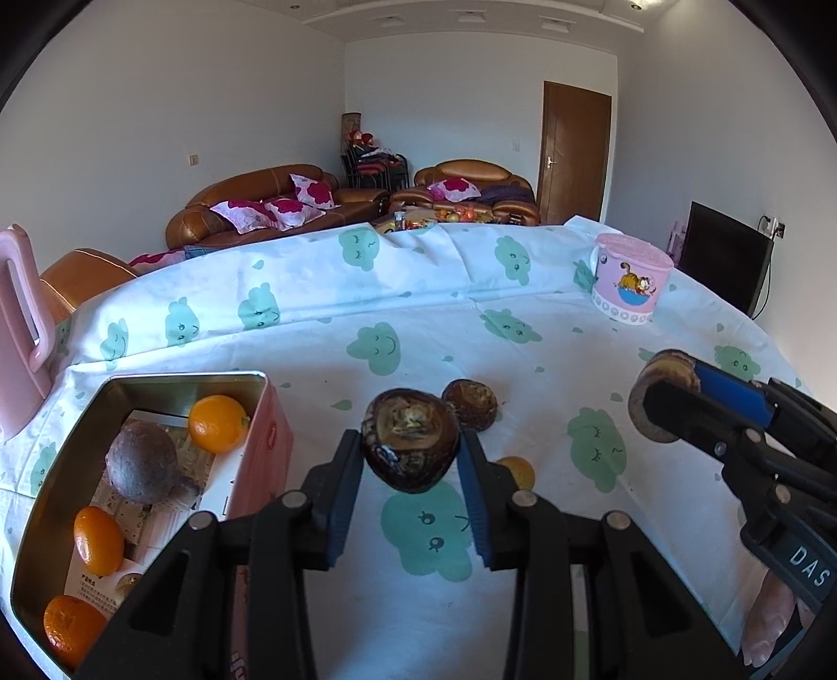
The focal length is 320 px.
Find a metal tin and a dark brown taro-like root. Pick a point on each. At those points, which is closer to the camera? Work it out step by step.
Metal tin: at (183, 378), depth: about 16.7 cm
Dark brown taro-like root: at (411, 437), depth: about 10.8 cm
Compare the depths: 10.8 < 16.7
Answer: dark brown taro-like root
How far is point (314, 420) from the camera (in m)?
0.200
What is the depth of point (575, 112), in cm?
265.7
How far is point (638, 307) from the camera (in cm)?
29.3
